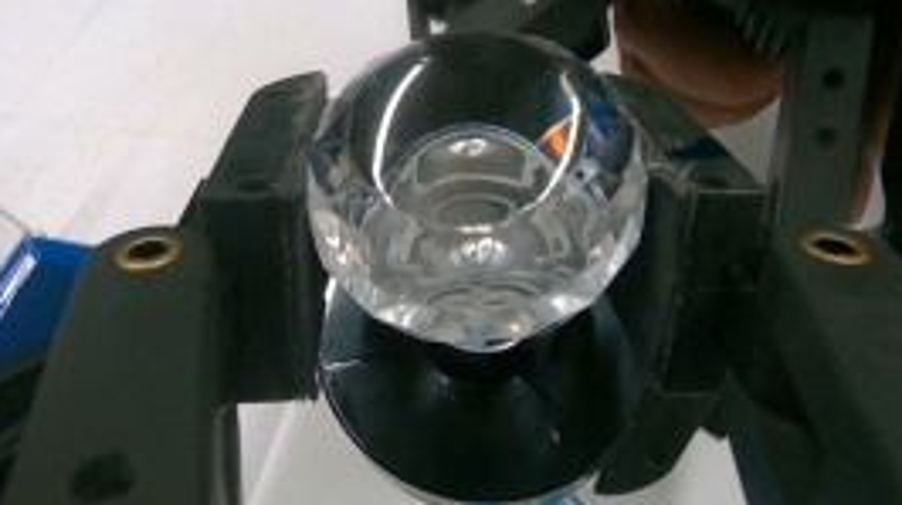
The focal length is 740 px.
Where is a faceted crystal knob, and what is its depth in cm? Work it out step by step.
Location: (476, 154)
Edges: (478, 35), (478, 350)
Span in pixels = 350 − 35 = 315 px
Physical span ≈ 4.1 cm
Distance from the camera = focal length × physical span ÷ span in pixels = 740 × 4.1 ÷ 315 = 9.6 cm
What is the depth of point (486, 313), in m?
0.082
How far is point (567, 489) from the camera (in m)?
0.101
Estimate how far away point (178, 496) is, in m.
0.050
